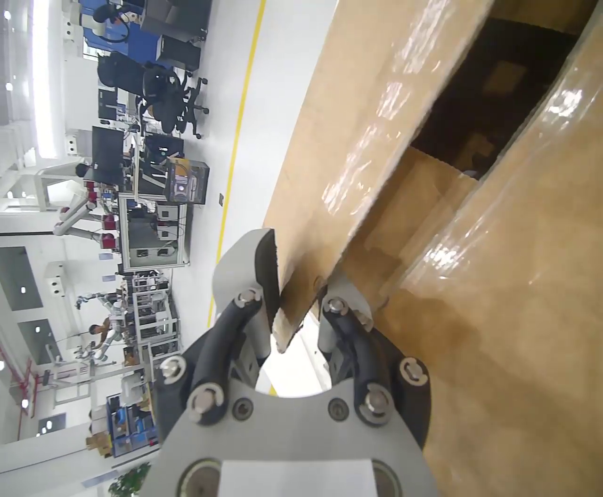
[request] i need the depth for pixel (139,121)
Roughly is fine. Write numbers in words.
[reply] Two hundred eighty centimetres.
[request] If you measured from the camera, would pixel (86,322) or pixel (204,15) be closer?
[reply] Pixel (204,15).
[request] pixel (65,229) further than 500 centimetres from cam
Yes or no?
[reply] No.
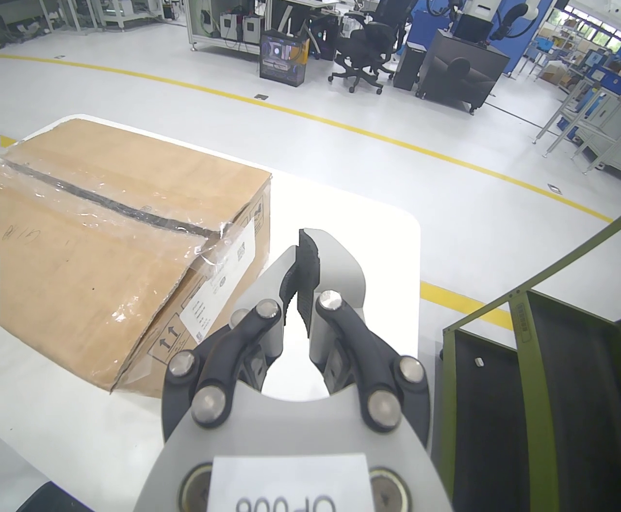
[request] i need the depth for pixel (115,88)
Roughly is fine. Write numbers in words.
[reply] One hundred ninety-six centimetres.
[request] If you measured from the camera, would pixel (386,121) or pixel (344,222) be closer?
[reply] Pixel (344,222).
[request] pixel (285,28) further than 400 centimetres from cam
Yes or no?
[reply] No.
